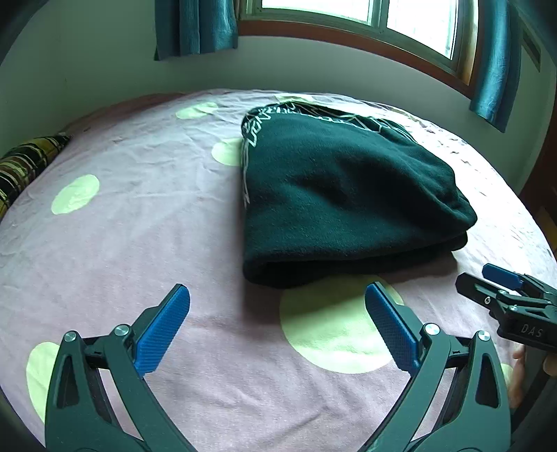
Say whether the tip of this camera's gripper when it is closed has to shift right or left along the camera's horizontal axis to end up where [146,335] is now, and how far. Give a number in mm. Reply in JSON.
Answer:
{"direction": "left", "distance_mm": 51}

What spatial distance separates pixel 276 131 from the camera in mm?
206

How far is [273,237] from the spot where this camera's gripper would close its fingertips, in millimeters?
31

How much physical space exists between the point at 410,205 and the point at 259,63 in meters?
0.724

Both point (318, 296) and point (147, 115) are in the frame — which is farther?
point (147, 115)

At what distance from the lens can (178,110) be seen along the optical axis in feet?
1.489

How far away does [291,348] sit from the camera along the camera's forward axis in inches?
5.34

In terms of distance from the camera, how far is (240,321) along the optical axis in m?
0.148

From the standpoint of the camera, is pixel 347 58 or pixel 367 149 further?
pixel 347 58

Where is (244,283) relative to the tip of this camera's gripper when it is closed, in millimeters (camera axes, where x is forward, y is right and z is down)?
(40, -26, 11)

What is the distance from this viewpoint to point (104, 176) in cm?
27.8

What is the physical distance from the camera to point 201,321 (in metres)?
0.145

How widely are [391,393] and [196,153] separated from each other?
1.249ft

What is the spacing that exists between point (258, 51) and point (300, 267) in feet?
2.477

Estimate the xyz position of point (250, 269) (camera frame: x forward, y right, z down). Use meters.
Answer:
(0.150, -0.019, 0.029)

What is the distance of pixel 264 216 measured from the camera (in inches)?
6.12

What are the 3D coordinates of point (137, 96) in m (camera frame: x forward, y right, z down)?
(0.613, -0.555, -0.521)

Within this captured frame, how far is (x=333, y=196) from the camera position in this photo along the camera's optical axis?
164 mm

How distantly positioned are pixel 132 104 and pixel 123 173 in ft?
1.437

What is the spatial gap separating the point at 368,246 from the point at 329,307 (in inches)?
2.20

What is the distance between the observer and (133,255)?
18.3cm

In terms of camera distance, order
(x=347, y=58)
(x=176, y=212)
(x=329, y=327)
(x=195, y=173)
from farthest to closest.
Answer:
(x=347, y=58), (x=195, y=173), (x=176, y=212), (x=329, y=327)

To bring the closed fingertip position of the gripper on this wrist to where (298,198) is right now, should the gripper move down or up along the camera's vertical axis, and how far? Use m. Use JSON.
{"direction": "up", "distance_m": 0.056}

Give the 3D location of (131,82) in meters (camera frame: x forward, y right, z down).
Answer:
(0.566, -0.578, -0.571)

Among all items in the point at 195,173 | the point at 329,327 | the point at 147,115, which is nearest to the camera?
the point at 329,327

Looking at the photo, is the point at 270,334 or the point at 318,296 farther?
the point at 318,296

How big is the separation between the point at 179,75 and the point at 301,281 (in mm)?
824
